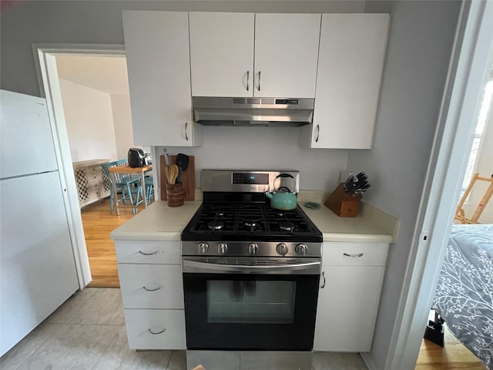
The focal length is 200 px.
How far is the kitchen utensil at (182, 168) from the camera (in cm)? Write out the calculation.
Edge pixels: (180, 153), (180, 182)
Physical size ~ 23.0 cm
Size in pixels = 182 - 153 = 29 px
Depth = focal length * physical size / size in pixels = 200 * 23.0 / 29 = 158.6 cm
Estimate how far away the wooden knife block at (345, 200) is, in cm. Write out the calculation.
Edge pixels: (327, 196), (357, 214)
Physical size ~ 24.2 cm
Size in pixels = sqrt((357 - 327)**2 + (214 - 196)**2) = 35 px
Depth = focal length * physical size / size in pixels = 200 * 24.2 / 35 = 138.3 cm
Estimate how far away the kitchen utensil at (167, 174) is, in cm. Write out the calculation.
Edge pixels: (166, 165), (168, 183)
Physical size ~ 13.6 cm
Size in pixels = sqrt((168 - 166)**2 + (183 - 165)**2) = 18 px
Depth = focal length * physical size / size in pixels = 200 * 13.6 / 18 = 151.1 cm
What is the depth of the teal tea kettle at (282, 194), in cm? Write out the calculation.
Edge pixels: (281, 173), (281, 210)
Physical size ~ 27.0 cm
Size in pixels = 210 - 173 = 37 px
Depth = focal length * physical size / size in pixels = 200 * 27.0 / 37 = 145.9 cm
